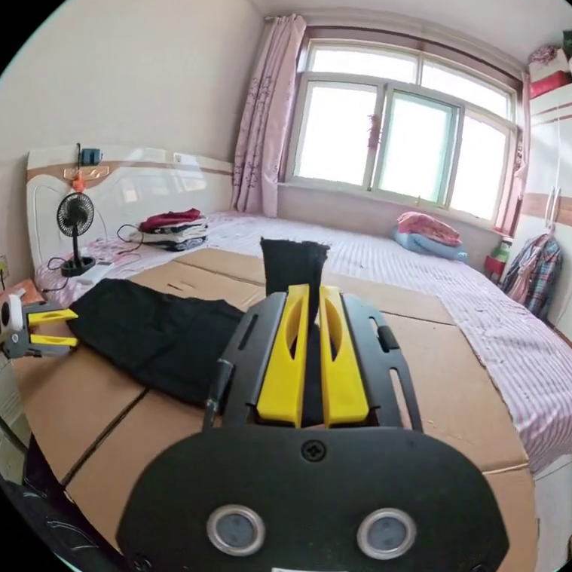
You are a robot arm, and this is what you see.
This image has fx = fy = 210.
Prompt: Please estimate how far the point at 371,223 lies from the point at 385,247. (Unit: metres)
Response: about 0.673 metres

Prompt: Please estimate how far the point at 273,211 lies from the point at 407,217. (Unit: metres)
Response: about 1.433 metres

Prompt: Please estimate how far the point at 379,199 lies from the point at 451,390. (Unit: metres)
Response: about 2.201 metres

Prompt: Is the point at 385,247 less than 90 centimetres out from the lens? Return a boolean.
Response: false

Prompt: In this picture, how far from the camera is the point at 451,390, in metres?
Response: about 0.317 metres

